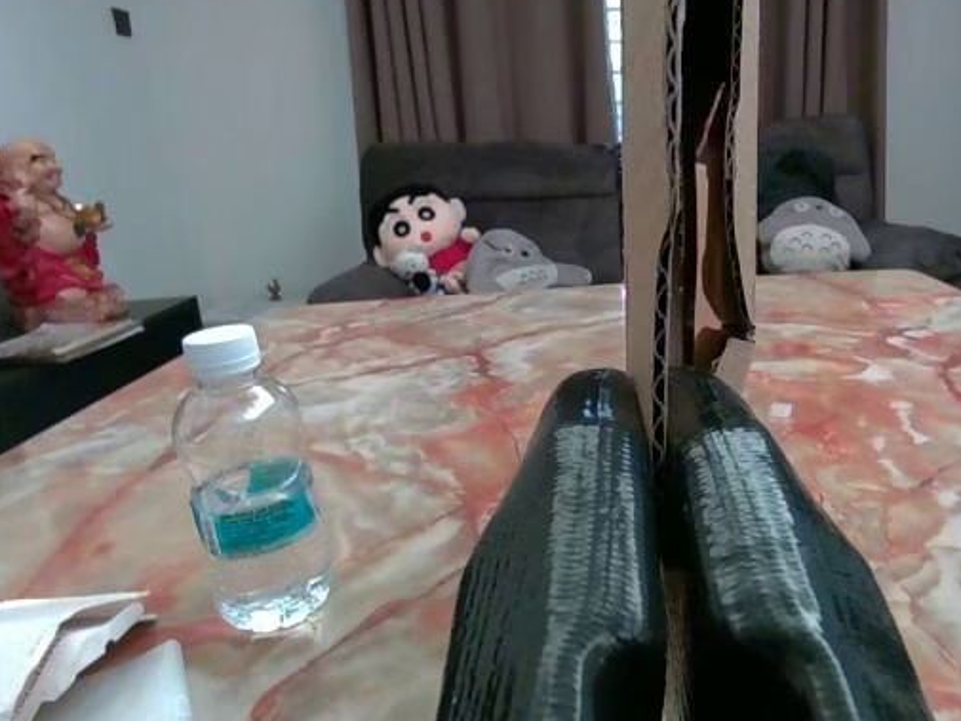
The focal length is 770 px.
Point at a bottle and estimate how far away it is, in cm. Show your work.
Position in the image: (236, 427)
Edge pixels: (212, 329), (286, 626)
Apparent size = √((286 − 212)² + (626 − 329)²) = 306 px
Actual size ≈ 13.8 cm
Distance from the camera = focal length × actual size / apparent size = 770 × 13.8 / 306 = 34.7 cm
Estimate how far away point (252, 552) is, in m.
0.329
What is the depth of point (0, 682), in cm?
29.9
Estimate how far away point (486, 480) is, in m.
0.478
